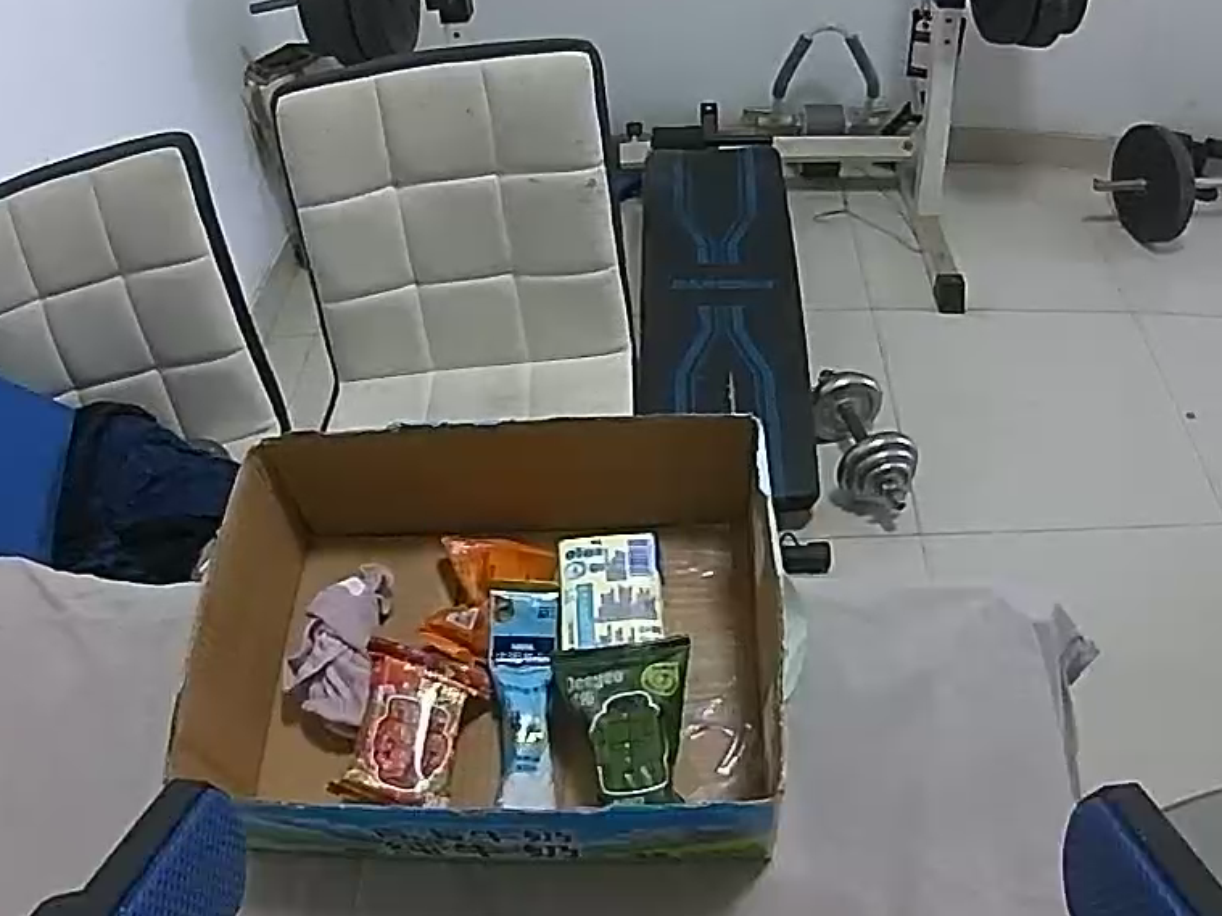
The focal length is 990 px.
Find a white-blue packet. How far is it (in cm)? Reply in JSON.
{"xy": [611, 570], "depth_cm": 60.4}
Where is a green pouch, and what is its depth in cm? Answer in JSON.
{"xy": [628, 718], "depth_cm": 53.4}
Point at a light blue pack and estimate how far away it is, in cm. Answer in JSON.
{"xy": [527, 691], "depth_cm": 58.1}
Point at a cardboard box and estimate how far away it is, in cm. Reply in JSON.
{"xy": [222, 635], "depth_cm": 55.7}
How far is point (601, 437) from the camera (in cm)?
61.6
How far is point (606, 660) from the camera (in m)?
0.563
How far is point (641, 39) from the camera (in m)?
2.002
